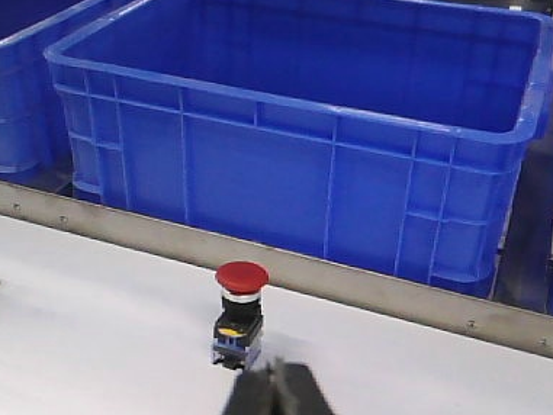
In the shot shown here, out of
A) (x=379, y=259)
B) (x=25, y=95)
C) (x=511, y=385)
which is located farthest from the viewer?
(x=25, y=95)

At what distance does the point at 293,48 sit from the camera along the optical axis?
0.878 meters

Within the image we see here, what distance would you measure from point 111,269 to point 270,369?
56.9 cm

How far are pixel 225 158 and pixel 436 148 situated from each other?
0.184 m

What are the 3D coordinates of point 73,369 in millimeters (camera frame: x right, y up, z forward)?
(-149, -119, 521)

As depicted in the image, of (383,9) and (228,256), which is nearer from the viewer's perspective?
(228,256)

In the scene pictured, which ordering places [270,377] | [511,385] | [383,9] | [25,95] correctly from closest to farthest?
[270,377]
[511,385]
[25,95]
[383,9]

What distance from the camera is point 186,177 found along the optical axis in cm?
65.1

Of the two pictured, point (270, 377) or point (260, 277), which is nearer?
point (270, 377)

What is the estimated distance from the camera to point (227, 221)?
0.663m

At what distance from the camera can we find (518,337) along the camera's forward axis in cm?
58.9

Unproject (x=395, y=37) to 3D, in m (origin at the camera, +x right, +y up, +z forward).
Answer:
(0.136, 0.195, 0.829)

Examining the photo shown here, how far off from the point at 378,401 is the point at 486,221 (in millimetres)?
167

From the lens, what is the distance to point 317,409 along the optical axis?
96mm

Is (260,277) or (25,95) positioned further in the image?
(25,95)

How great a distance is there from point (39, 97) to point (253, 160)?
10.26 inches

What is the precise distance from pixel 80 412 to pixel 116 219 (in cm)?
25.0

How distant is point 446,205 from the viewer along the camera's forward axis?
56.8cm

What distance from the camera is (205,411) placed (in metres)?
0.492

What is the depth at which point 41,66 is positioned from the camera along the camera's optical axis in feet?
2.352

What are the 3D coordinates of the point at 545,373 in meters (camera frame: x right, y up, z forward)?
(0.209, -0.130, 0.563)

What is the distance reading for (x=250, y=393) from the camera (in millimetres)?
101

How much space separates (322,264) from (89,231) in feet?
0.803
